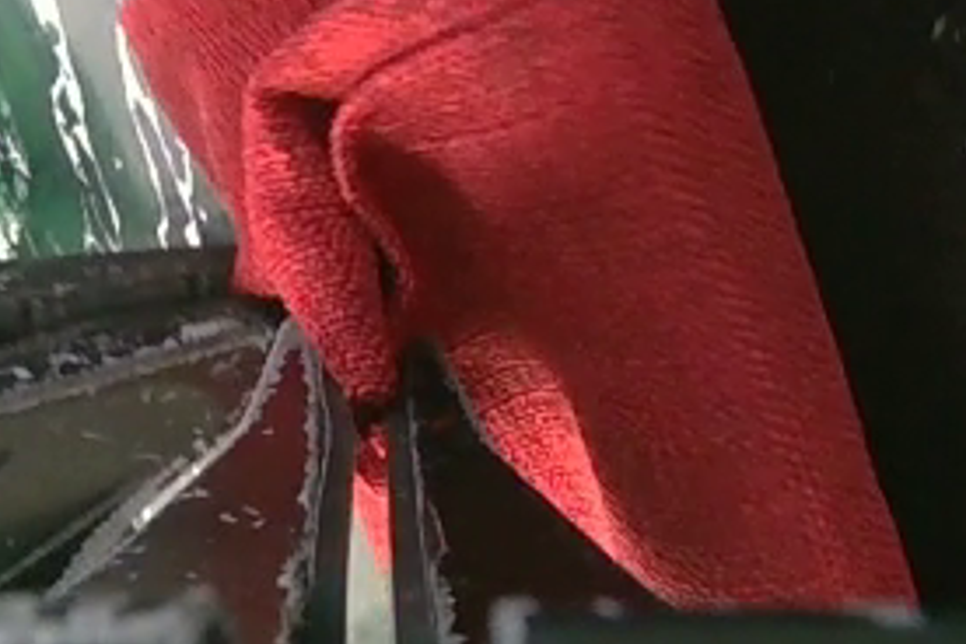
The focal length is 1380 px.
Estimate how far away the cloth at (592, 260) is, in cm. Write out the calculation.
Actual span ≈ 4.3 cm
Endpoints: (322, 356), (781, 195)
Span in pixels = sqrt((781 - 322)^2 + (356 - 195)^2) = 486 px
Depth = focal length * actual span / span in pixels = 1380 * 4.3 / 486 = 12.2 cm
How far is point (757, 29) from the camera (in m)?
0.12
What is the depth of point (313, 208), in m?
0.12
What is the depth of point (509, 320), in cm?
12.3
